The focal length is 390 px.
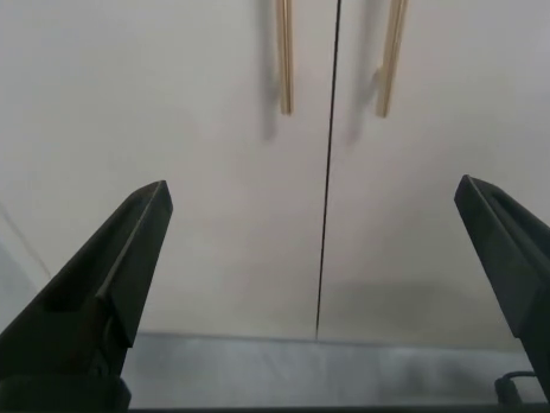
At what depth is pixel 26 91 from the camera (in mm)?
351

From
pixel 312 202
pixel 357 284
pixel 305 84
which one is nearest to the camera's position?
pixel 305 84

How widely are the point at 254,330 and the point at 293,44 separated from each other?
504 millimetres

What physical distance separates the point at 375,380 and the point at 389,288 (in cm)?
30.4

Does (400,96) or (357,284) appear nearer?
(400,96)

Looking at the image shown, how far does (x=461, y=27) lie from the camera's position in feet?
0.952

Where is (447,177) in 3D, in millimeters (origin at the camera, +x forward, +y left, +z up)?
(398, -182, 31)

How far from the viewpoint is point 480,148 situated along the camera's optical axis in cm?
37.0

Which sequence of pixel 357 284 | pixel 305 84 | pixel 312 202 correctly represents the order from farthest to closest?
1. pixel 357 284
2. pixel 312 202
3. pixel 305 84

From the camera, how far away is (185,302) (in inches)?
23.76

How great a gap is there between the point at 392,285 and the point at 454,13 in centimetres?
37.3

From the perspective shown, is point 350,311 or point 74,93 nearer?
point 74,93

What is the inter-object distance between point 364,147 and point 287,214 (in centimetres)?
12.4

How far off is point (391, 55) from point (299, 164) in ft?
0.468

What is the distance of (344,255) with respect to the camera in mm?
506

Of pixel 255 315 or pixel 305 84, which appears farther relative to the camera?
pixel 255 315

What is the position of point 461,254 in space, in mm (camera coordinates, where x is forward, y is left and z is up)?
(491, -244, -63)

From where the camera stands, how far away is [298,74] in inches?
12.85

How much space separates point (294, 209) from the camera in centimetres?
44.5

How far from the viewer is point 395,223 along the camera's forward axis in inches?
17.88

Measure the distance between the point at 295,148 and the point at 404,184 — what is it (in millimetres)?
126

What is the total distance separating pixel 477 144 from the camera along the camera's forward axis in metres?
0.366

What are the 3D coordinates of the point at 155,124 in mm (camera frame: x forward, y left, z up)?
(370, 113, 79)
